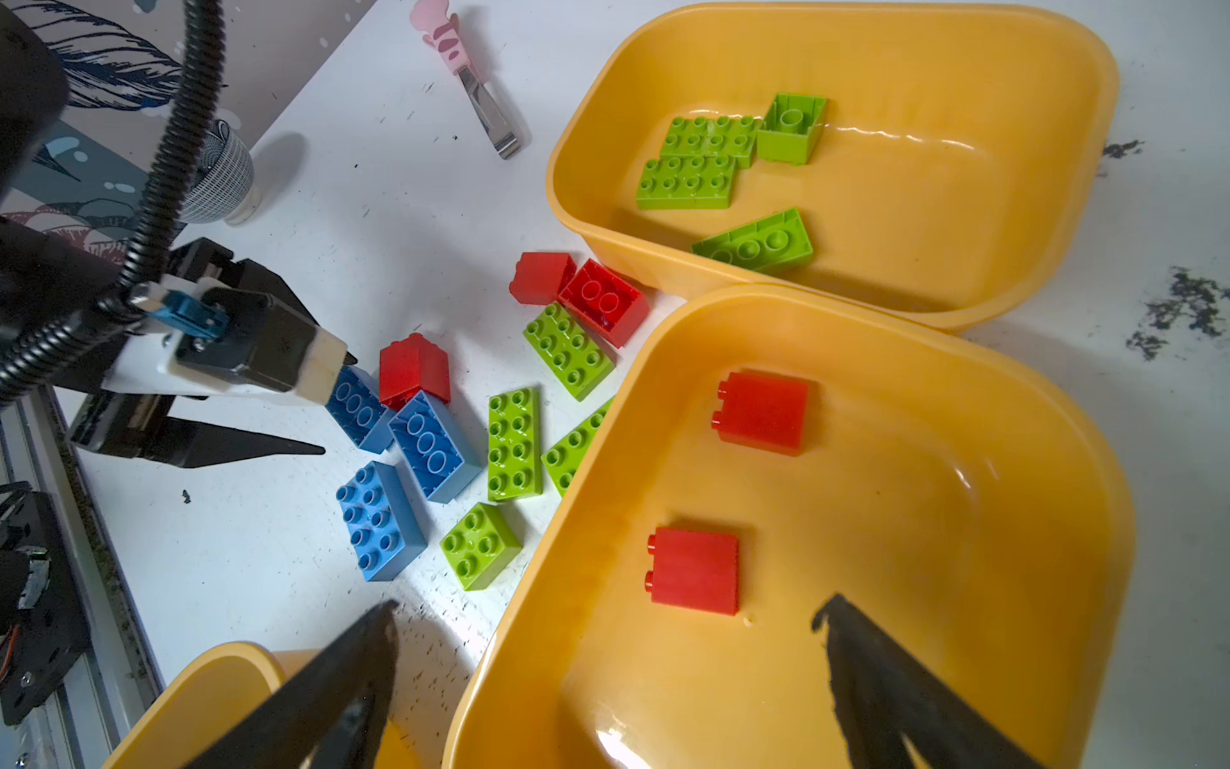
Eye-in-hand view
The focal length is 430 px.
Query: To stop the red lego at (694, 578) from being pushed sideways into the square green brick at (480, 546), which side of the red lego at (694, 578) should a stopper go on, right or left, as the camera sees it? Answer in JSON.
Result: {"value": "left"}
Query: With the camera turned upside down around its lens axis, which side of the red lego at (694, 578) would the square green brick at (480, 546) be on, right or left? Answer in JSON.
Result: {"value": "right"}
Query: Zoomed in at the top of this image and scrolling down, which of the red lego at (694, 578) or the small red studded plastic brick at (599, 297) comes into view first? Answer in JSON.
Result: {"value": "the small red studded plastic brick"}
